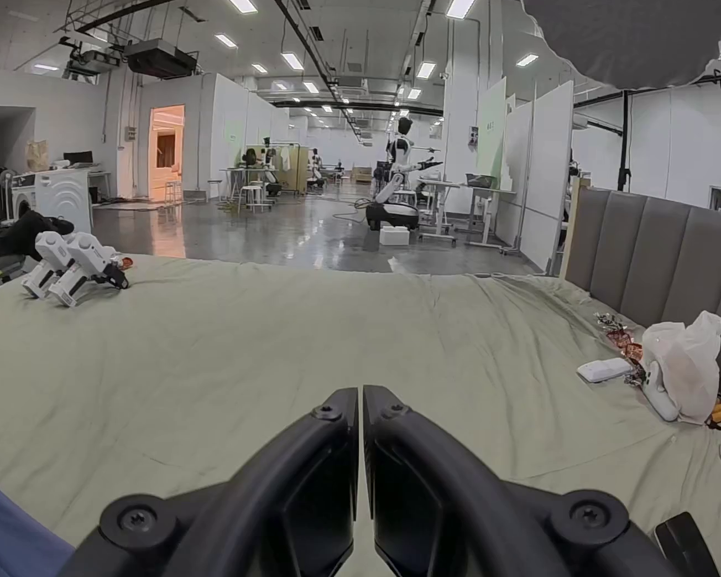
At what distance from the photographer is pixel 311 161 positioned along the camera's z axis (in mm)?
6771

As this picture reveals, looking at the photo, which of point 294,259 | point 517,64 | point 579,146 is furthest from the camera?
point 579,146

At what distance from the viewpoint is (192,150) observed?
583.0cm

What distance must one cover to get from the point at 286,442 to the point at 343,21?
26.156ft

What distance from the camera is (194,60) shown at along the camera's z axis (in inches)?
203.49

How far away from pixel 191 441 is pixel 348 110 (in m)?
7.548

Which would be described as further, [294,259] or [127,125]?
[127,125]

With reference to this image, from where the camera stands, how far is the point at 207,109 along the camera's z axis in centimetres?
554.5

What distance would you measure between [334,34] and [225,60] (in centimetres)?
272.8

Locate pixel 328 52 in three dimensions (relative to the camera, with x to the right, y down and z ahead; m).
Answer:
(-0.840, -5.846, 6.331)

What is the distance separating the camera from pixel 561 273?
3.431 ft

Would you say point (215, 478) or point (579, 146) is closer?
point (215, 478)

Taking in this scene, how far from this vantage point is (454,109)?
16.413 ft

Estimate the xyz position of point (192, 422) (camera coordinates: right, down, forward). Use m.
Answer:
(-0.229, 0.189, 0.373)

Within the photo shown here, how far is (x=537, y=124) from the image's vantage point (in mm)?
2653

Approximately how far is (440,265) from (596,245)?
209.6 cm

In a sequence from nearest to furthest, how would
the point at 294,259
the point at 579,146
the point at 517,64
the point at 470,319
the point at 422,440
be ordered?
the point at 422,440, the point at 470,319, the point at 294,259, the point at 517,64, the point at 579,146

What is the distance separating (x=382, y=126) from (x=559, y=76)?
466.7 centimetres

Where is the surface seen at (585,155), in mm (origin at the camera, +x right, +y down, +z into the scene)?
(6036, -3388, 6464)

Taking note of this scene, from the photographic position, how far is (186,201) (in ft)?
19.470

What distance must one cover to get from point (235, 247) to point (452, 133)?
4308mm

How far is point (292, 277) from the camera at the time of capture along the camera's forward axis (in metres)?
0.933

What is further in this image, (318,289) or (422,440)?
(318,289)
